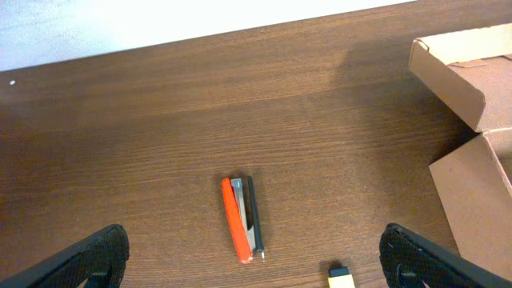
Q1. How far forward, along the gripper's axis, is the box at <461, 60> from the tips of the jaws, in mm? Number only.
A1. 277

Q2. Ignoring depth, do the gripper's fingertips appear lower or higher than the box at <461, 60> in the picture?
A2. lower

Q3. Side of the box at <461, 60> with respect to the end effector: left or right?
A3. right

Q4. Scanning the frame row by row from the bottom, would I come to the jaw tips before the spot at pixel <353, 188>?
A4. yes

